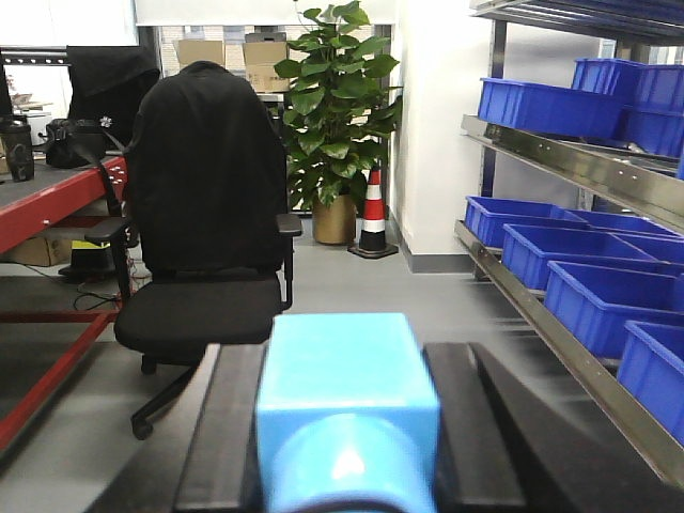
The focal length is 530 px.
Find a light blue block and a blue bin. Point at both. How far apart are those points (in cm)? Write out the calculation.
Light blue block: at (347, 403), depth ≈ 8.1 cm
Blue bin: at (530, 246), depth ≈ 190.8 cm
Offset across the image ≈ 67.6 cm
Depth offset = 190.8 - 8.1 = 182.7 cm
Total distance = √(offset across the image² + depth offset²) = √(67.6² + 182.7²) = 194.8 cm
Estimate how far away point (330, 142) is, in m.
2.968
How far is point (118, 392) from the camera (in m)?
1.823
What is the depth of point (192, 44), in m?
3.022
